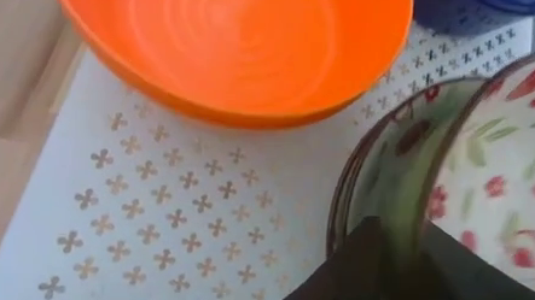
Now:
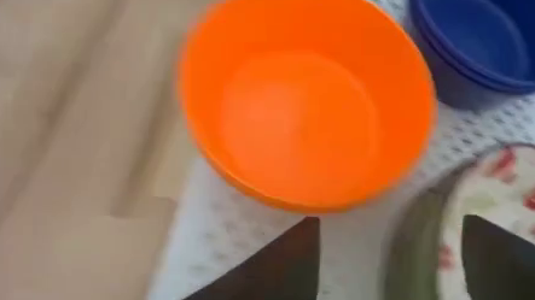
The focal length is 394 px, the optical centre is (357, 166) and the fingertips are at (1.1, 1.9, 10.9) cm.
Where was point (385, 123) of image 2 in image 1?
[347, 29]
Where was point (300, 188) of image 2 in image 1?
[229, 95]
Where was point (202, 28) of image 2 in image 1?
out of view
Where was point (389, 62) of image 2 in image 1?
out of view
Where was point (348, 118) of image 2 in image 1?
[300, 19]
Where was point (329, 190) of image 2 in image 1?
[269, 103]
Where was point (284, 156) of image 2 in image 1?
[210, 53]
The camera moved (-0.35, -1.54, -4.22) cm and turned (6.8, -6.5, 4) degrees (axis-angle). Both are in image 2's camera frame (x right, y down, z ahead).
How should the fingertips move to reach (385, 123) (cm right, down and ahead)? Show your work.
In image 1: (347, 29)
Lens distortion: small
Corrected for the turn = (347, 29) rotated by (-6.8, 6.5, -4) degrees = (384, 79)
Parallax in y = 79 - 123 = -44 px
Pixels from centre = 79 - 166 = -87 px
Depth = (focal length * move down - pixels from centre * move ahead) / parallax = (394 * (-1.54) - (-87) * (-4.22)) / (-44) = (-606.76 - 367.14) / (-44) = -973.9 / (-44) = 22.1 cm
Right of the camera = (x - centre x) * depth / focal length = (385 - 357) * 22.1 / 394 = 1.6 cm
Down from the camera = (y - centre y) * depth / focal length = (123 - 166) * 22.1 / 394 = -2.4 cm
From the fingertips = (right, down, depth) - fingertips = (1.6, -2.4, 22.1) - (1.1, 1.9, 10.9) = (0.5, -4.3, 11.2) cm
If I closed now, would that point be between the fingertips? no
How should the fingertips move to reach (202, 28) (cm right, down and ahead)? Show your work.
In image 1: out of view, so can't triangulate
Depth: about 17.3 cm
Right of the camera = (x - centre x) * depth / focal length = (202 - 357) * 17.3 / 394 = -6.8 cm
Down from the camera = (y - centre y) * depth / focal length = (28 - 166) * 17.3 / 394 = -6.1 cm
From the fingertips = (right, down, depth) - fingertips = (-6.8, -6.1, 17.3) - (1.1, 1.9, 10.9) = (-7.9, -8.0, 6.4) cm
If I closed now, would that point be between the fingertips? no
